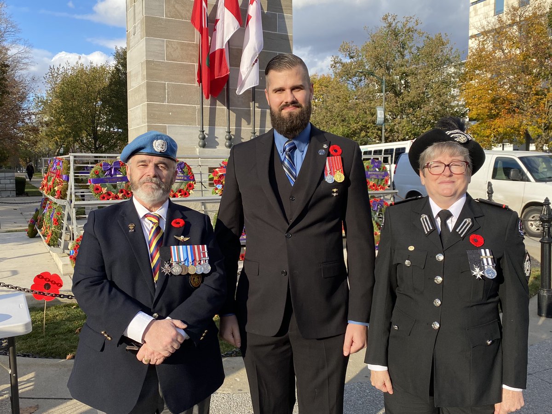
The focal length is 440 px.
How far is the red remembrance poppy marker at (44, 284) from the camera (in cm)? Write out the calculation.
Opposite edges: (31, 286), (62, 286)
True span across the view ≈ 31.2 cm
Span in pixels = 62 − 31 = 31 px
Distance = focal length × true span ÷ span in pixels = 440 × 31.2 ÷ 31 = 442.8 cm
